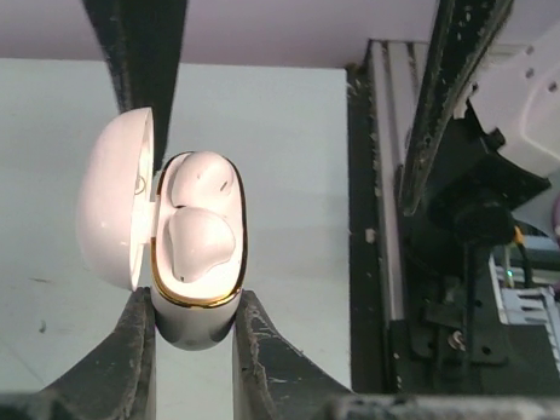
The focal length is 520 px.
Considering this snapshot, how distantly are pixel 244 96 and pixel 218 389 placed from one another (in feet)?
1.119

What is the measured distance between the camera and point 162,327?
107 millimetres

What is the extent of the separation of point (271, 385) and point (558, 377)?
1.285ft

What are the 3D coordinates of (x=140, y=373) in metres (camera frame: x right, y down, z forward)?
(-0.023, 0.027, 0.084)

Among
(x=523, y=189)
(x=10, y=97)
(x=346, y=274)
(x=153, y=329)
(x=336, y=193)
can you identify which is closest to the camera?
(x=153, y=329)

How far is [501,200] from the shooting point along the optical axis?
14.08 inches

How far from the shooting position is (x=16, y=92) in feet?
1.960

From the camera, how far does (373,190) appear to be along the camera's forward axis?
533mm

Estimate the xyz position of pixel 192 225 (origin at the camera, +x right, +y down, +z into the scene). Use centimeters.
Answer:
(-2.0, 0.4, 11.5)

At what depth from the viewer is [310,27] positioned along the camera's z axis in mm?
660

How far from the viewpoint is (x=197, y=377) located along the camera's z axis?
0.389 metres

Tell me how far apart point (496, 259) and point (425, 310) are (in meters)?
0.089

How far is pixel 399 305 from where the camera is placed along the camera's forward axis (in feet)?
1.438

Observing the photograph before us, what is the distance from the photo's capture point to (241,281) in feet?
0.386

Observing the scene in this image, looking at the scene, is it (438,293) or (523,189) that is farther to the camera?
(438,293)

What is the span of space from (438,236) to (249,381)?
357 mm

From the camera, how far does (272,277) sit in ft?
1.476

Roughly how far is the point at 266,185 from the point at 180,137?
11.4cm

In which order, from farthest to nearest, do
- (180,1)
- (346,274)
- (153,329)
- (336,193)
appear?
(336,193) > (346,274) > (180,1) > (153,329)

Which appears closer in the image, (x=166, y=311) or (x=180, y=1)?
(x=166, y=311)

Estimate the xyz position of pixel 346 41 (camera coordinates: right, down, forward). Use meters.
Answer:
(0.080, -0.209, 0.675)

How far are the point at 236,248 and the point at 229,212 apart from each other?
0.033ft

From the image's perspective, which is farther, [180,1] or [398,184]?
[398,184]
